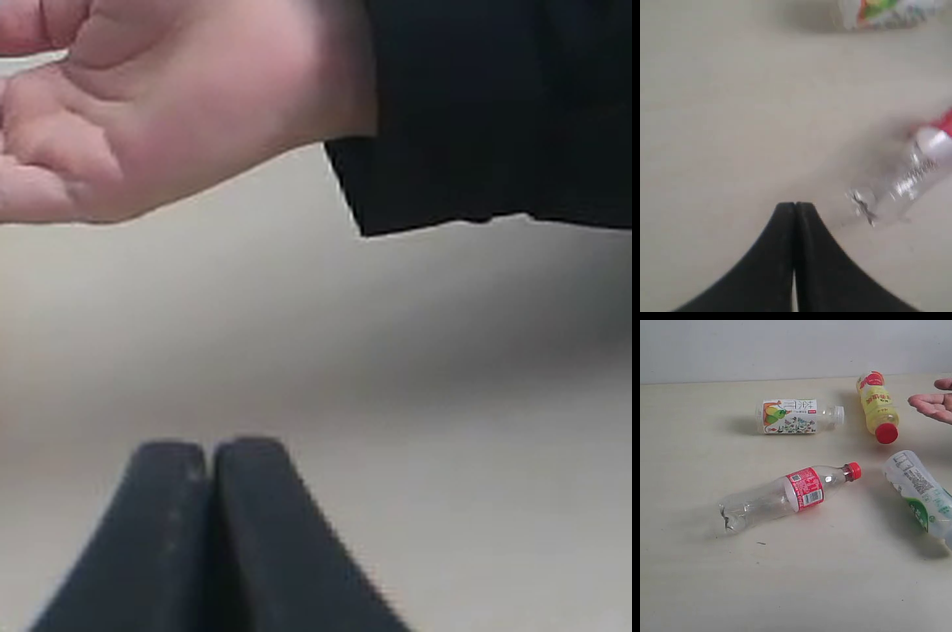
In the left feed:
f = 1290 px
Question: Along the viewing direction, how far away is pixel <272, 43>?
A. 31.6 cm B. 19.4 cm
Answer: A

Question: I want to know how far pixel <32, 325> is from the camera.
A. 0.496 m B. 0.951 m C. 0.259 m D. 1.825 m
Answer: A

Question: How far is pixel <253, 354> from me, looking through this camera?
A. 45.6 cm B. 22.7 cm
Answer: A

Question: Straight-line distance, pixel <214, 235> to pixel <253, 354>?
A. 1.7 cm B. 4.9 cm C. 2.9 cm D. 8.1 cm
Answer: D

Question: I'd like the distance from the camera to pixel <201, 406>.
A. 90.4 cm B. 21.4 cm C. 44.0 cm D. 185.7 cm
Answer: C

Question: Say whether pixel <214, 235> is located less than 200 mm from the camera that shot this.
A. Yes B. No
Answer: B

